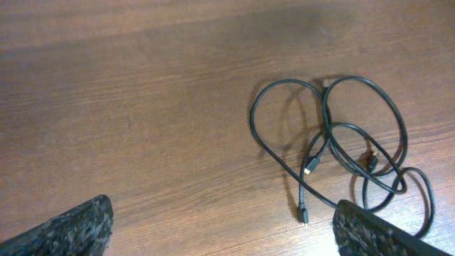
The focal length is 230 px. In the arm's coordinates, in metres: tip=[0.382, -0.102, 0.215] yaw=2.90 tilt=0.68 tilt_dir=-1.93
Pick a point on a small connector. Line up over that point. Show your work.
Small connector: at (313, 162)
Spot straight below the gripper: (211, 188)
Offset right in the picture ≈ 0.146 m
Offset up in the picture ≈ 0.037 m
Picture right, in the arm's axes = (cos(yaw), sin(yaw)) = (cos(2.90), sin(2.90)) = (-0.971, 0.239)
Picture up, in the arm's axes = (-sin(yaw), cos(yaw)) = (-0.239, -0.971)
Move = offset right × picture right + offset up × picture up = 0.146 × (-0.971, 0.239) + 0.037 × (-0.239, -0.971) = (-0.151, -0.001) m
New position = tip + move = (0.382, -0.102) + (-0.151, -0.001) = (0.231, -0.103) m
Length of the move = √((-0.151)² + (-0.001)²) = 0.151 m
Already lined up (within 0.02 m)? 0.151 ≥ 0.02, so no
